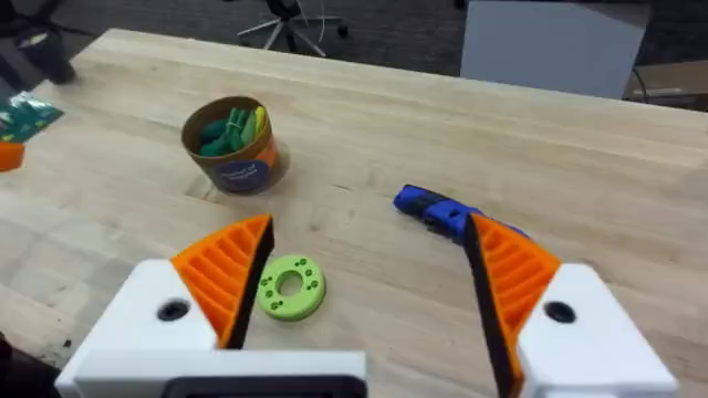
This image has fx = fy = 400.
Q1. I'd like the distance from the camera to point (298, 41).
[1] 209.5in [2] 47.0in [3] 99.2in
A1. [3]

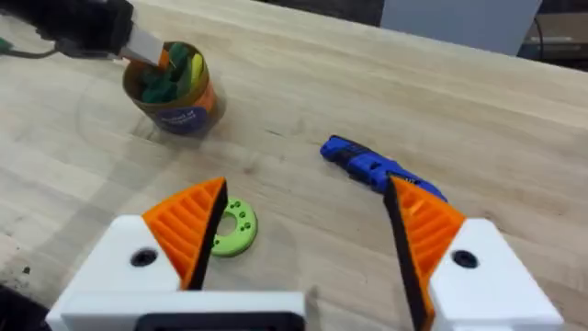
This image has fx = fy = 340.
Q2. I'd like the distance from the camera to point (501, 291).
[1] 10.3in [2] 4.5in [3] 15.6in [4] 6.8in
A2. [2]

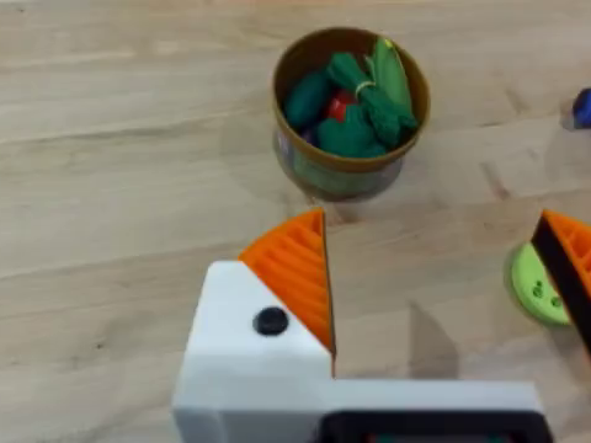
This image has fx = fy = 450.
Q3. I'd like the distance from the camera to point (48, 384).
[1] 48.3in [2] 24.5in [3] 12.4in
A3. [3]

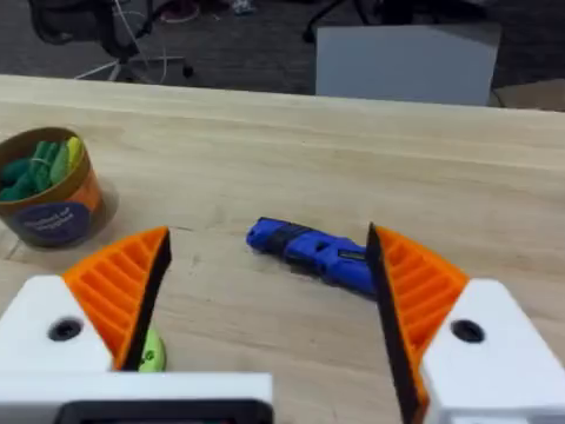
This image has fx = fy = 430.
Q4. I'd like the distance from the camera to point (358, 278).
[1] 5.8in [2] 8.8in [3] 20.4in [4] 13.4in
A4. [3]

